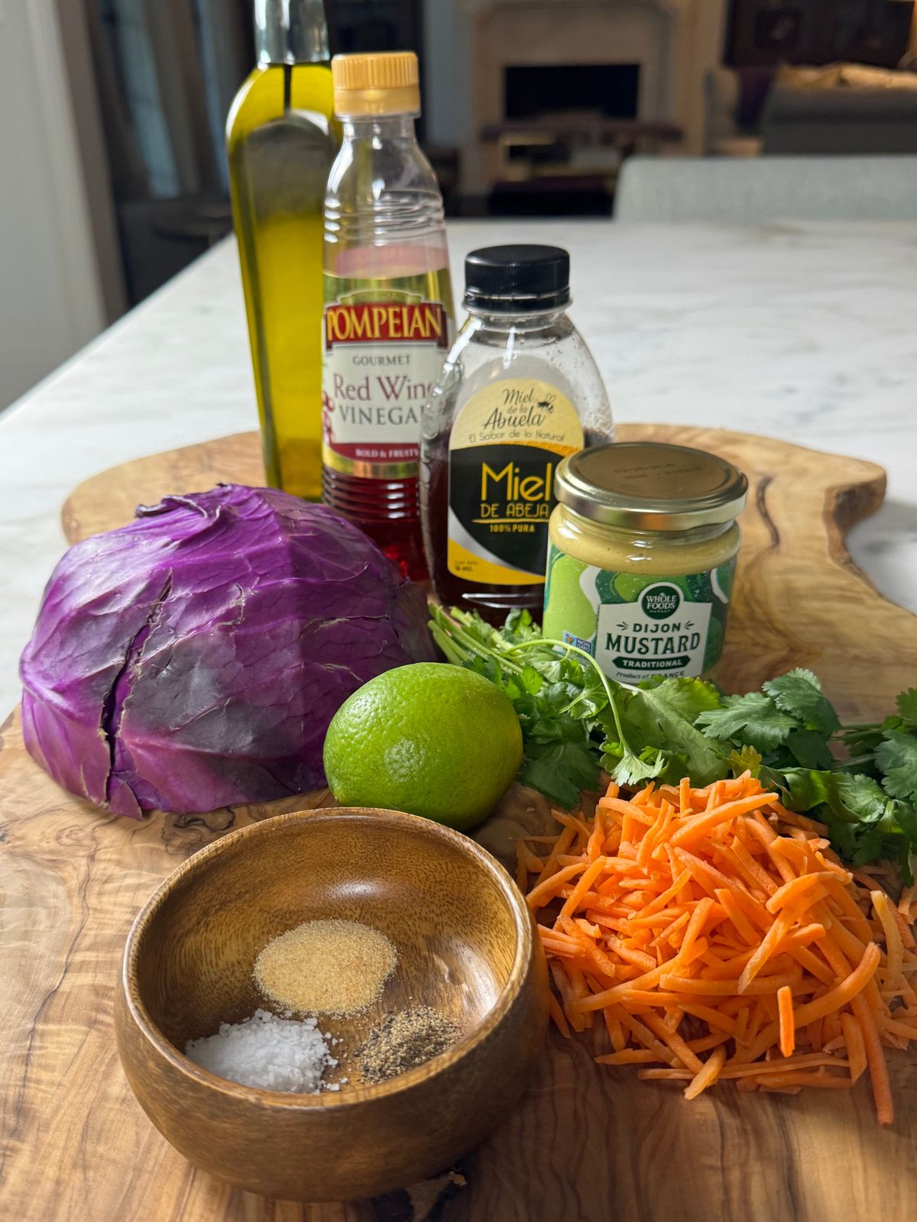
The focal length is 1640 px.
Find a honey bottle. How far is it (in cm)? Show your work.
Pixel: (505, 429)
Edge pixels: (480, 612), (535, 246)
Size in the image = √((535 - 480)² + (612 - 246)²) = 370 px
Actual size ≈ 14.0 cm
Distance from the camera = focal length · actual size / size in the image = 1640 · 14.0 / 370 = 62.1 cm
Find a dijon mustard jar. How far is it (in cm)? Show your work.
Pixel: (643, 556)
Edge pixels: (633, 681), (653, 441)
Size in the image = √((653 - 633)² + (681 - 441)²) = 241 px
Actual size ≈ 8.3 cm
Distance from the camera = focal length · actual size / size in the image = 1640 · 8.3 / 241 = 56.5 cm
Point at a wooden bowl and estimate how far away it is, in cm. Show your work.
Pixel: (435, 971)
Edge pixels: (120, 1051), (538, 948)
Size in the image = √((538 - 120)² + (1051 - 948)²) = 431 px
Actual size ≈ 12.3 cm
Distance from the camera = focal length · actual size / size in the image = 1640 · 12.3 / 431 = 46.8 cm
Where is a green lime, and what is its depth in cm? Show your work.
Pixel: (425, 743)
Edge pixels: (327, 745), (520, 743)
Size in the image = √((520 - 327)² + (745 - 743)²) = 193 px
Actual size ≈ 6.2 cm
Distance from the camera = focal length · actual size / size in the image = 1640 · 6.2 / 193 = 52.7 cm
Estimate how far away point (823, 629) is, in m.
0.65
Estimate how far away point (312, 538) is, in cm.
59.5
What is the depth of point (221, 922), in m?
0.49
